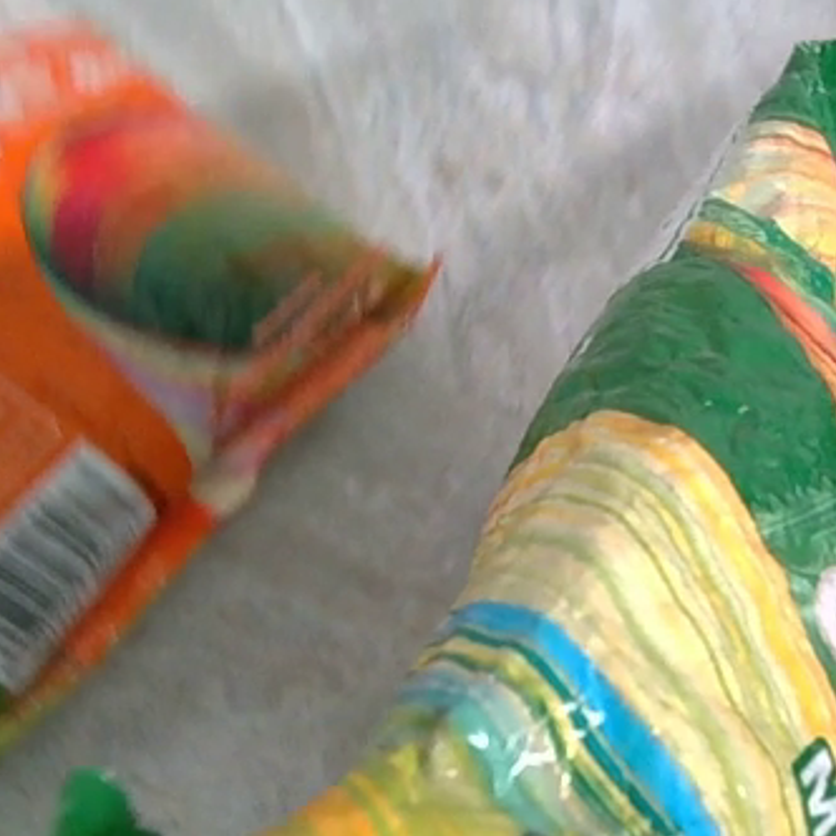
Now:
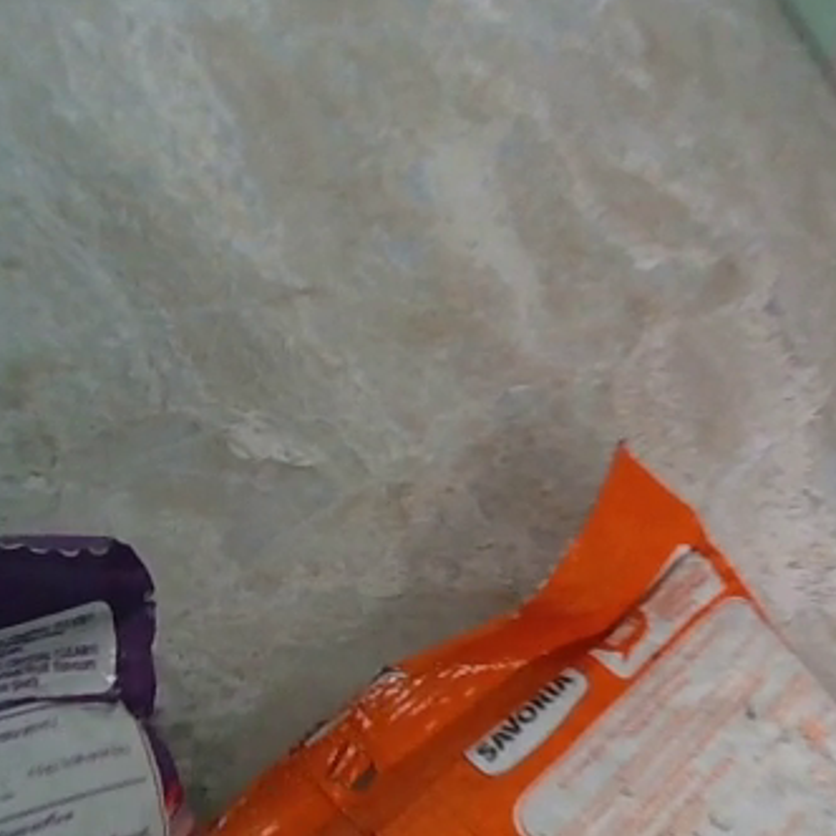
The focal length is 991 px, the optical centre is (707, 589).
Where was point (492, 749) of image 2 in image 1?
out of view
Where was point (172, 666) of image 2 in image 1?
out of view
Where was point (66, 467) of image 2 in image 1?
out of view
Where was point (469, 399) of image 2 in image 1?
out of view
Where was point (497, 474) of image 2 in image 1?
out of view
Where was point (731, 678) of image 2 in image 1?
out of view
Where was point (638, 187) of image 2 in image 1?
out of view
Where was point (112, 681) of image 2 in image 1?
out of view
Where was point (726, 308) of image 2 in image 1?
out of view
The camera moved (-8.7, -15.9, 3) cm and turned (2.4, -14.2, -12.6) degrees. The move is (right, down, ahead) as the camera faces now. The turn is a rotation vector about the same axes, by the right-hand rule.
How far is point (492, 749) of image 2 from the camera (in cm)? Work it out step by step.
In image 1: out of view, so can't triangulate
Depth by eye ≈ 15.0 cm
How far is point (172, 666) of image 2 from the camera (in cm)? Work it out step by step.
In image 1: out of view, so can't triangulate
Depth by eye ≈ 14.7 cm
